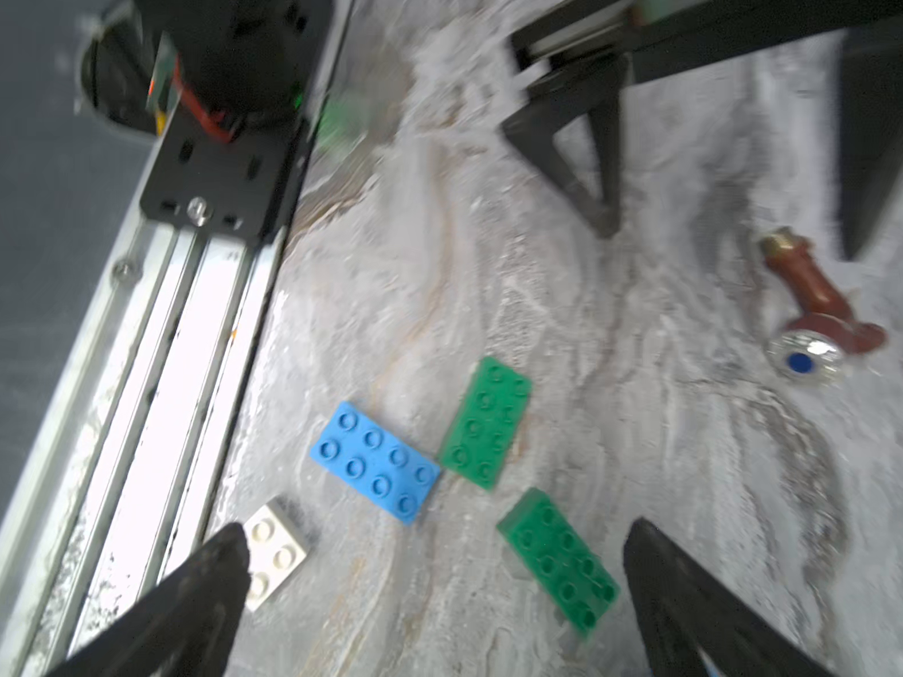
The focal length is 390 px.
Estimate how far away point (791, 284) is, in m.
0.303
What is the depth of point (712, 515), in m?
0.256
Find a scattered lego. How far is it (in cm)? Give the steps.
Position in the image: (375, 461)
Edge pixels: (325, 428), (426, 498)
Size in pixels = √((426 − 325)² + (498 − 428)²) = 123 px
Actual size ≈ 6.7 cm
Depth = focal length × actual size / size in pixels = 390 × 6.7 / 123 = 21.2 cm
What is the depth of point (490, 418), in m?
0.226
